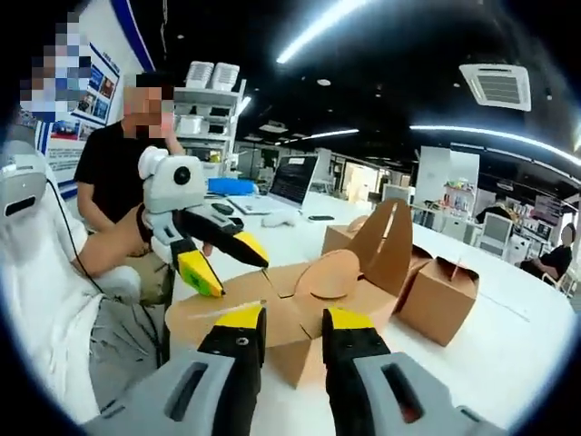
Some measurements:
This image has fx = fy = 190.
Of the point at (187, 307) and the point at (348, 119), which one is farther from the camera?

The point at (348, 119) is farther.

The point at (348, 119) is how far from the point at (445, 176)?

9.3ft or so.

nearer the camera? the point at (215, 67) or the point at (436, 192)

I'd say the point at (215, 67).

Given the point at (312, 328) and the point at (162, 222), return the one closer to the camera.

Looks like the point at (312, 328).

How far into the scene is the point at (445, 176), counting from the camera?

Maybe 11.4ft.

I'd like to know the distance between the point at (436, 192) and the point at (187, 307).

Best guess: 16.7ft.

Straight-line distance, the point at (312, 328) to the point at (162, 222)?

Roughly 0.6ft in a straight line.

